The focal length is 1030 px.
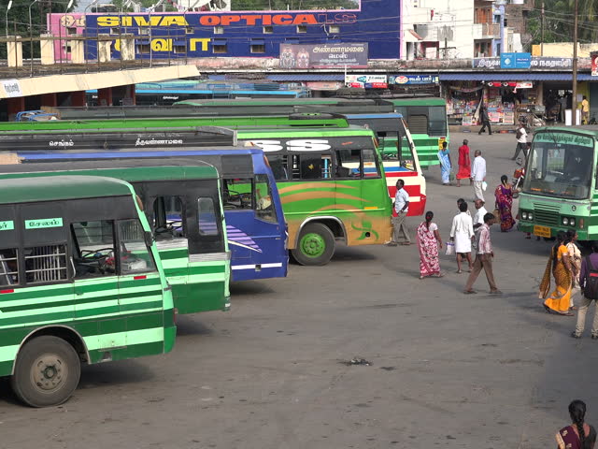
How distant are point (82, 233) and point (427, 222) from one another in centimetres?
926

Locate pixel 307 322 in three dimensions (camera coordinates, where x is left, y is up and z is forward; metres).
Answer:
(-0.13, -1.47, 15.51)

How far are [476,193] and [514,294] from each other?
1095cm

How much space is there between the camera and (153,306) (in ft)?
37.5

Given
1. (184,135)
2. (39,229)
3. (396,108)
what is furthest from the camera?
(396,108)

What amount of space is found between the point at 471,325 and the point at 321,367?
3441 millimetres

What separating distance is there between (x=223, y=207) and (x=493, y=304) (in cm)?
471

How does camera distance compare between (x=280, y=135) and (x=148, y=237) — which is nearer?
(x=148, y=237)

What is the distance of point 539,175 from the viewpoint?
70.2ft

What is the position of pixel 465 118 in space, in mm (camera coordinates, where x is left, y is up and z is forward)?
(-9862, 6272, 60943)

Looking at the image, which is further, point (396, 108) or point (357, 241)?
point (396, 108)

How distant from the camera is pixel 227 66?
2577 inches

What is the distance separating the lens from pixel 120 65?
38543mm

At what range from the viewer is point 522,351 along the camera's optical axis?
13633 mm

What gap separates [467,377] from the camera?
12.2 meters

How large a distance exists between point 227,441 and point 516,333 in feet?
20.5

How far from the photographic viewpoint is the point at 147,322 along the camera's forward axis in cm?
1141

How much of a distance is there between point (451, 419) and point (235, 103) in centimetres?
2044

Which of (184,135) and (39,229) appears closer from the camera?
(39,229)

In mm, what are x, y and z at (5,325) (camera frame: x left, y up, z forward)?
(3021, -1042, 10533)

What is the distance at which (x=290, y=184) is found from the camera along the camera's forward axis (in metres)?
20.1

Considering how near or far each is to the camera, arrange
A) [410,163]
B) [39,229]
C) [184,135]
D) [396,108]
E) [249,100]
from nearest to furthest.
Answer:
1. [39,229]
2. [184,135]
3. [410,163]
4. [249,100]
5. [396,108]

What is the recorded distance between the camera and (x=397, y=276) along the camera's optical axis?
19.8 metres
